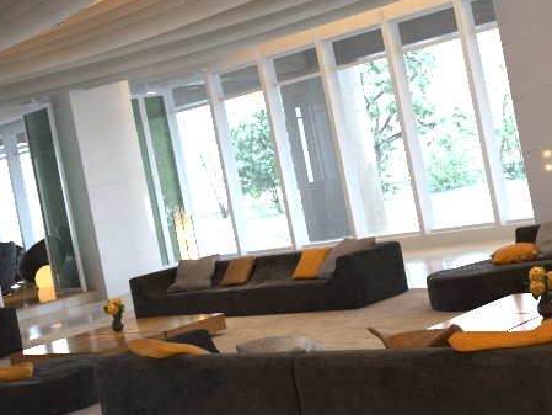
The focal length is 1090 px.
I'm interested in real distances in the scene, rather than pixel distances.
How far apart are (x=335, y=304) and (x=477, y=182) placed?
17.2 feet

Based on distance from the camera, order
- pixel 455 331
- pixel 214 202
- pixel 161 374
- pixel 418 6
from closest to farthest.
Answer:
pixel 455 331 < pixel 161 374 < pixel 418 6 < pixel 214 202

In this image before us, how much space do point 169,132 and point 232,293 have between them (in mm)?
8099

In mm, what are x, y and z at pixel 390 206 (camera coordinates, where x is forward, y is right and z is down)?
(17202, 1808, -21)

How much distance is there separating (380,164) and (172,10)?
542cm

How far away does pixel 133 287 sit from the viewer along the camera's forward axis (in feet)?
45.5

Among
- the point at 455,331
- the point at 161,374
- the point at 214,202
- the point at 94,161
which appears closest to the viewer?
the point at 455,331

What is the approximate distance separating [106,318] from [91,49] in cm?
372

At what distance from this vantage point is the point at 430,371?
206 inches

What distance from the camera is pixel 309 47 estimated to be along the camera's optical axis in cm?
1775

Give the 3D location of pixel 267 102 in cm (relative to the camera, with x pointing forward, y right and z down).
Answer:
(1841, -14, -177)

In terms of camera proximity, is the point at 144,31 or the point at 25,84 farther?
the point at 25,84

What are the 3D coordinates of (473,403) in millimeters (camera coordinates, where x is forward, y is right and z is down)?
(5092, 922, 909)

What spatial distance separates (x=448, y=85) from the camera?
16057 millimetres

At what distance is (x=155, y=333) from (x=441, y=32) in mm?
7342

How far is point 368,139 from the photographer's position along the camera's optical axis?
17295 mm

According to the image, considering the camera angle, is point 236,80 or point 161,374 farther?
point 236,80

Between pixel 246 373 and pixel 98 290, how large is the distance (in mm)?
12569

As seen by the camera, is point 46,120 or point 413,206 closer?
point 413,206

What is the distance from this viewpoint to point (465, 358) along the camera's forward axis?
16.8 feet

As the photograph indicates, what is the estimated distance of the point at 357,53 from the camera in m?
17.2

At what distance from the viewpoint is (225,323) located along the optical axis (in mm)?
11433

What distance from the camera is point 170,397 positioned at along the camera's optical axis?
668cm
